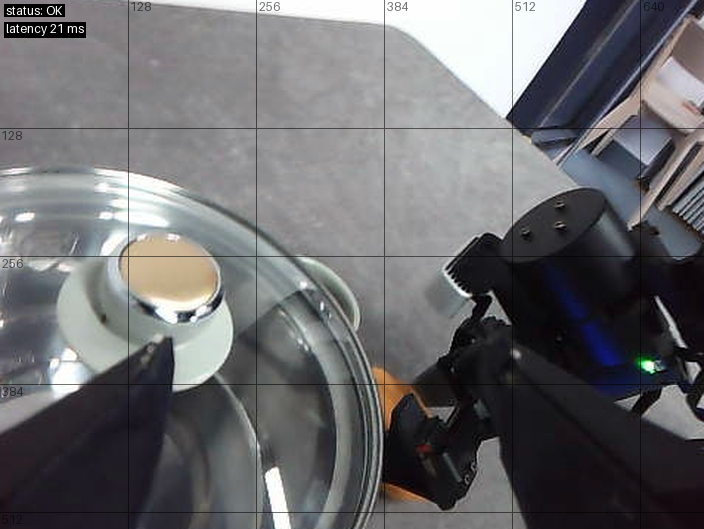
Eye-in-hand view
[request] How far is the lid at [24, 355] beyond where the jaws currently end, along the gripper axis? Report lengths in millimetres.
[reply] ~182 millimetres
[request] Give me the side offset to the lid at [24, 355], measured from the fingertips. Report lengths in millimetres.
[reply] 155 millimetres left
